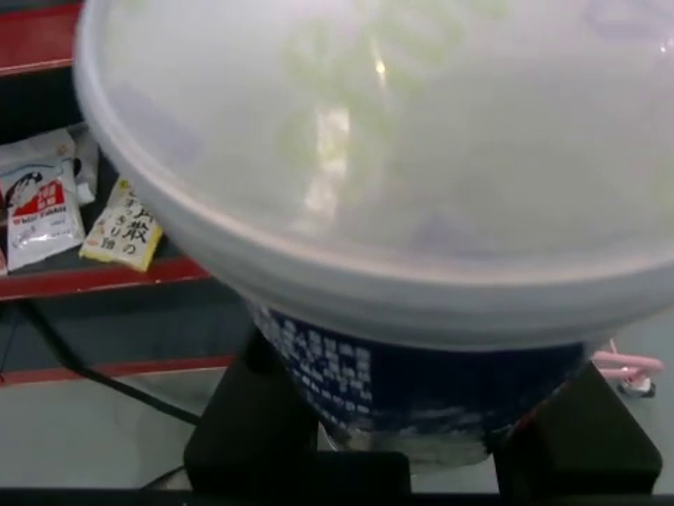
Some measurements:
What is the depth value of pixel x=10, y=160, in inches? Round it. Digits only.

32

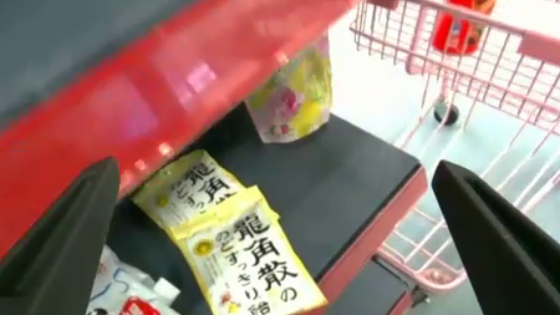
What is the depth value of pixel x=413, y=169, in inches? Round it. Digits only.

24

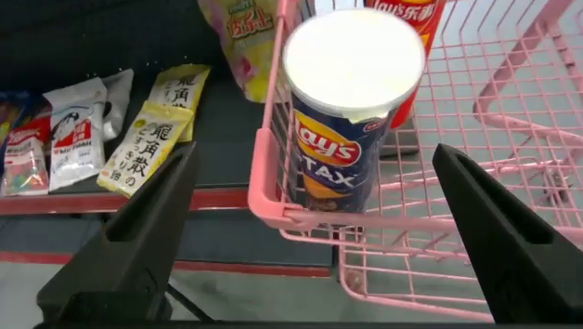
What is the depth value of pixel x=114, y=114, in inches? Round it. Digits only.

25

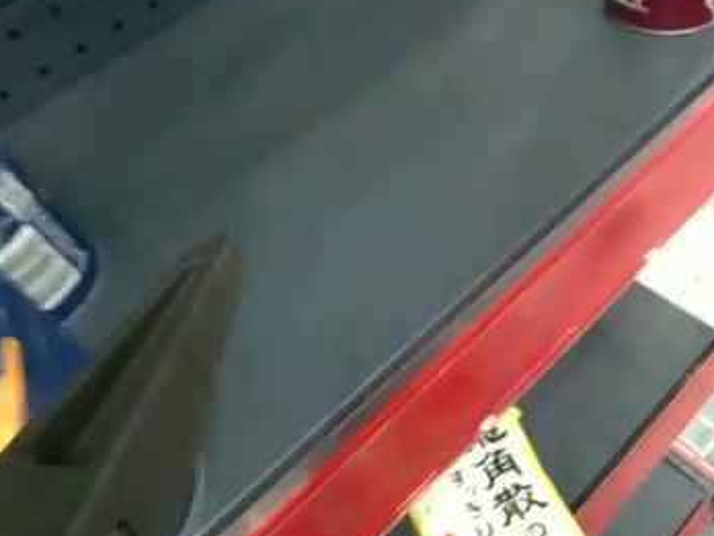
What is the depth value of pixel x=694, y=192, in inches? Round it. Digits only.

12

